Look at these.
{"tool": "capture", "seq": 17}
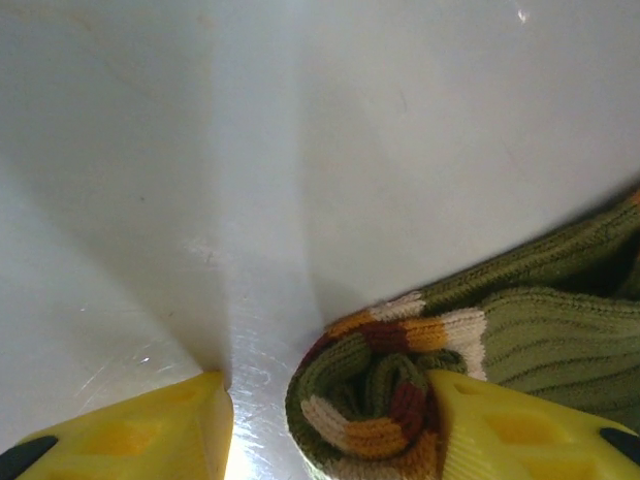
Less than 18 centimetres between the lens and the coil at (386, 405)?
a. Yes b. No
a. Yes
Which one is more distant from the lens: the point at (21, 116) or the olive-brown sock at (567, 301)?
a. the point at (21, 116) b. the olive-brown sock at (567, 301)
b. the olive-brown sock at (567, 301)
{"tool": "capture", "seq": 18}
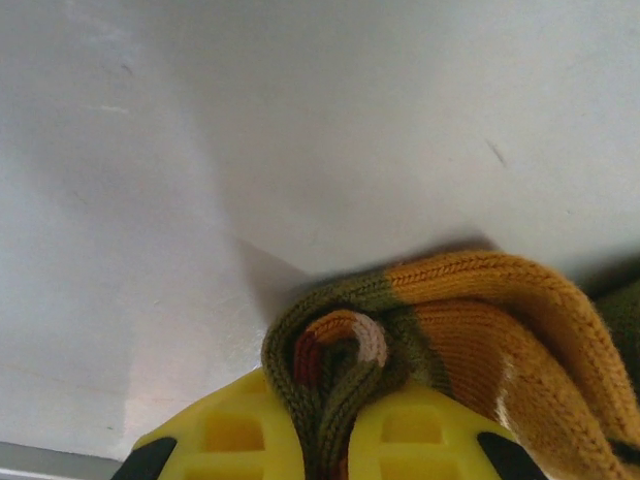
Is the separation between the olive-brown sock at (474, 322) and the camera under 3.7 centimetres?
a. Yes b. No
b. No
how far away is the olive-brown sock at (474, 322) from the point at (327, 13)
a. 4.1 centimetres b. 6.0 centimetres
b. 6.0 centimetres
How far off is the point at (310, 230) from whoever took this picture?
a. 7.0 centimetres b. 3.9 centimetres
a. 7.0 centimetres
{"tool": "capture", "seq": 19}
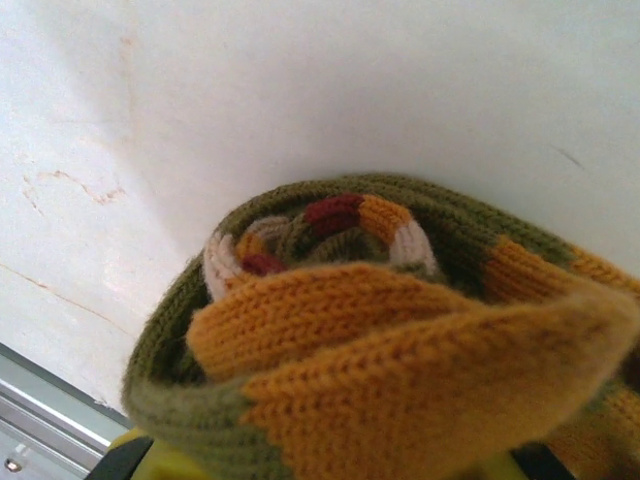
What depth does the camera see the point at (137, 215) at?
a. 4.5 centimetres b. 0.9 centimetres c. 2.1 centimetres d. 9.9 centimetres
d. 9.9 centimetres
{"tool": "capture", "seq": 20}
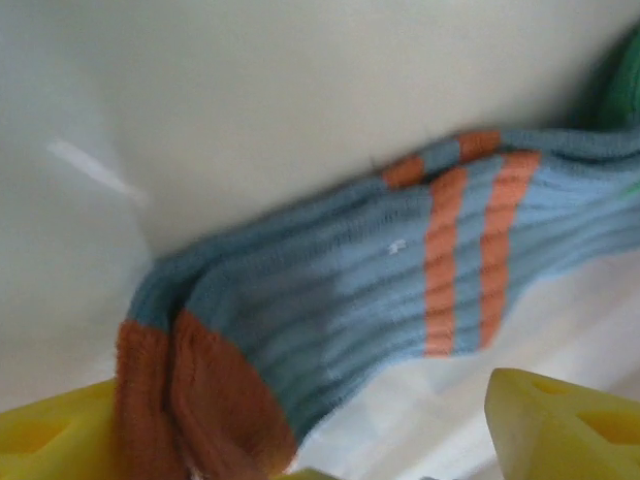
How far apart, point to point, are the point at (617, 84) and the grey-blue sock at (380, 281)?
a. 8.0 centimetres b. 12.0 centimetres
a. 8.0 centimetres
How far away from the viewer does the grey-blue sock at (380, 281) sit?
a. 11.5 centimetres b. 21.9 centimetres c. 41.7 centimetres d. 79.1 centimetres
a. 11.5 centimetres
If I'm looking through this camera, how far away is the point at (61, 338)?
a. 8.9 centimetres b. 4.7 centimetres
a. 8.9 centimetres
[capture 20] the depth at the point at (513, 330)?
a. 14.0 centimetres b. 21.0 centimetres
b. 21.0 centimetres
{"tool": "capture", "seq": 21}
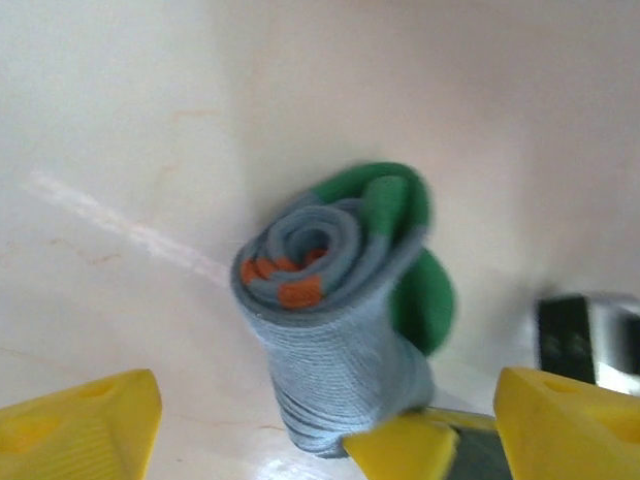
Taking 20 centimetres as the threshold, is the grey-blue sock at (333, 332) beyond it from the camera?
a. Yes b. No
b. No
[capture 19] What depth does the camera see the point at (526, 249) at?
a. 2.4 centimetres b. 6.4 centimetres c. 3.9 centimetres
b. 6.4 centimetres
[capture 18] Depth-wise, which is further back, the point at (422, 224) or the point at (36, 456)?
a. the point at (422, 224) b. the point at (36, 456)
b. the point at (36, 456)
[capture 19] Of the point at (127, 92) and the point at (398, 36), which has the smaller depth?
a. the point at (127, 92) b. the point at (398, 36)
b. the point at (398, 36)
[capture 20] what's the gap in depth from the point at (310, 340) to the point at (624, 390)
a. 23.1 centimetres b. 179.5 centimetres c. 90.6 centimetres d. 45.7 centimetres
d. 45.7 centimetres
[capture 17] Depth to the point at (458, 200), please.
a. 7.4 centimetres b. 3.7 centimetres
a. 7.4 centimetres
